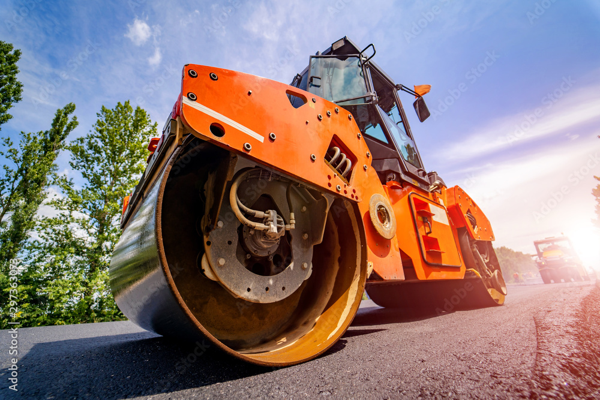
Input: I want to know how far the orange body panel seen at (290, 143) is from the camera.
Output: ~1.66 metres
